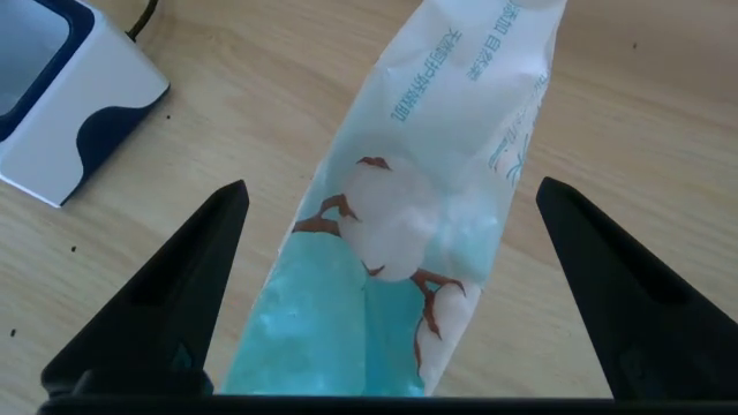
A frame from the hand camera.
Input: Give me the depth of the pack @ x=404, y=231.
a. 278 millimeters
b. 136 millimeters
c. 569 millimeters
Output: b
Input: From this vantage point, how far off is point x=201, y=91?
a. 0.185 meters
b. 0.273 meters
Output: b
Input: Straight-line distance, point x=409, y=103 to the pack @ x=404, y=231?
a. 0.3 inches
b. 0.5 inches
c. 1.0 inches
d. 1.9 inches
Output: d
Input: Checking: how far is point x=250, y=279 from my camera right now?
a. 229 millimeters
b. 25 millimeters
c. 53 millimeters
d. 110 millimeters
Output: a
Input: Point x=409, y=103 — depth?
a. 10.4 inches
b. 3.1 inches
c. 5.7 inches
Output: c
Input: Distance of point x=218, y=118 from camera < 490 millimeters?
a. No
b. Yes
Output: b
